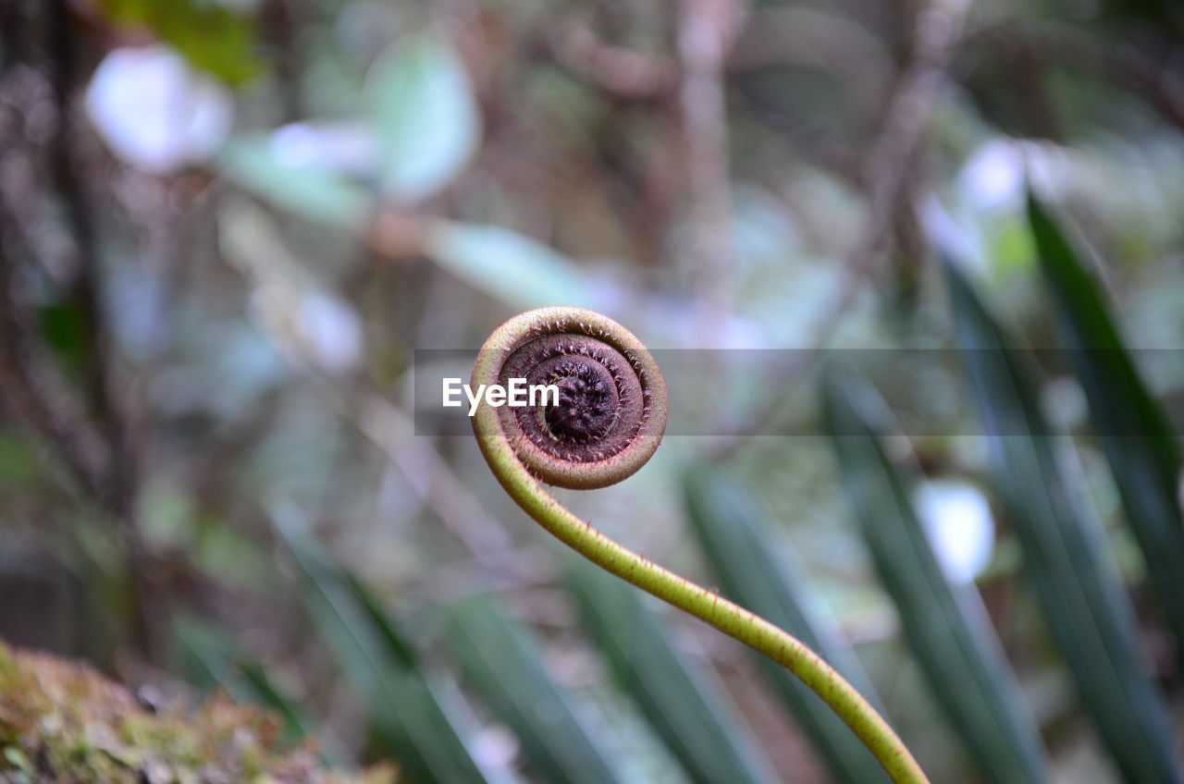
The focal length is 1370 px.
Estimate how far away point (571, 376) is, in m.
0.238
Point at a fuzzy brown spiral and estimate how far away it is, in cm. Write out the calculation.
Location: (588, 395)
Endpoints: (511, 319), (638, 468)
Size in pixels = sqrt((638 - 511)**2 + (468 - 319)**2) = 196 px
Actual size ~ 3.4 cm
Depth = focal length * actual size / size in pixels = 1370 * 3.4 / 196 = 23.8 cm
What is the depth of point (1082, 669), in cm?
35.3
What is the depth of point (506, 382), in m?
0.236
